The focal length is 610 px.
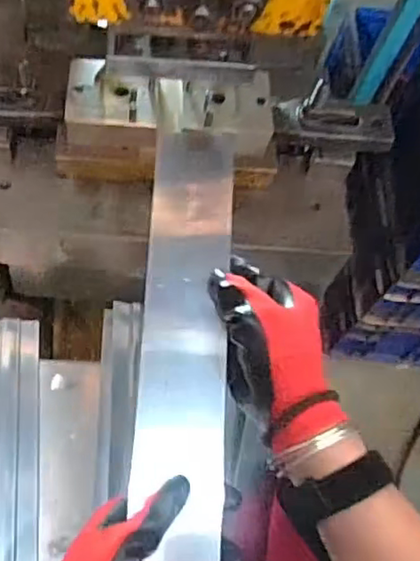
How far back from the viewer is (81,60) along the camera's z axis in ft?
1.842

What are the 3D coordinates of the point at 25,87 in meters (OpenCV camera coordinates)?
(-0.167, -0.173, 0.544)

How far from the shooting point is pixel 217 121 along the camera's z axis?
0.583 m

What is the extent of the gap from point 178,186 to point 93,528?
262 mm

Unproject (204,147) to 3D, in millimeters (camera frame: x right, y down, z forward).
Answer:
(-6, -104, 493)

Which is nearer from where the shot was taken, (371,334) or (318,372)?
(318,372)

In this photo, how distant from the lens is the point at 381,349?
1238 millimetres

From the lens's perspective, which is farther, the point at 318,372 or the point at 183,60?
the point at 183,60

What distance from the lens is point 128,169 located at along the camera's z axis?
22.63 inches

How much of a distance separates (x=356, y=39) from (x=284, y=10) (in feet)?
3.236

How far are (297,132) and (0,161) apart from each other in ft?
0.929

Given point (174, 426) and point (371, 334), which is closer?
point (174, 426)

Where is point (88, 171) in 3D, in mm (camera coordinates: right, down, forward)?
(-114, -101, 565)

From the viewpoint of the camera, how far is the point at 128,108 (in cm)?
55.2

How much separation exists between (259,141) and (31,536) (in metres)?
0.429

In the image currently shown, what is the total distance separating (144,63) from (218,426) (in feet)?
0.939

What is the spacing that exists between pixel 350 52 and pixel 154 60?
3.127ft

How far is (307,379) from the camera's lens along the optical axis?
400 mm

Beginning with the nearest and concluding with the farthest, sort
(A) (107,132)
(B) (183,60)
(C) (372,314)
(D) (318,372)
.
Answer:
(D) (318,372) → (B) (183,60) → (A) (107,132) → (C) (372,314)

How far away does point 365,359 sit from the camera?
1.248 meters

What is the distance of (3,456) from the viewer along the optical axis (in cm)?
57.7

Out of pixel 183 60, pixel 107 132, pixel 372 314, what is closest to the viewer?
pixel 183 60

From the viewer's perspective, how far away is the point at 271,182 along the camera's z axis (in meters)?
0.592
